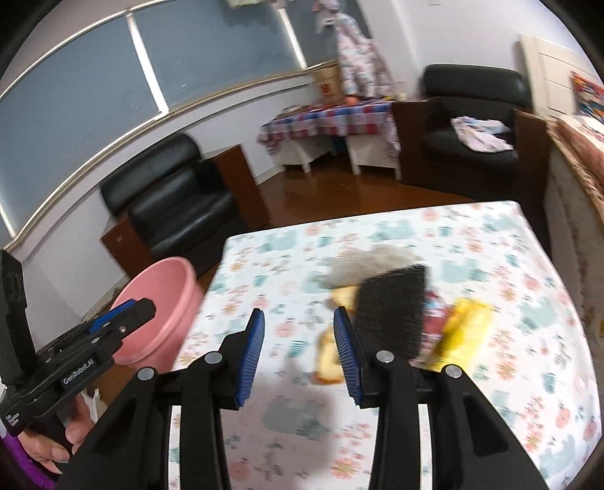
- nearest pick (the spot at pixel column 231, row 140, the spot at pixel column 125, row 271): spot at pixel column 125, row 271
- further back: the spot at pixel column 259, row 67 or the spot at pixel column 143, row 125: spot at pixel column 259, row 67
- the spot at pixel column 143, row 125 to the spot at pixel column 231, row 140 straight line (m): 0.80
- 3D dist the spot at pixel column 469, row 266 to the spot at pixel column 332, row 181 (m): 1.57
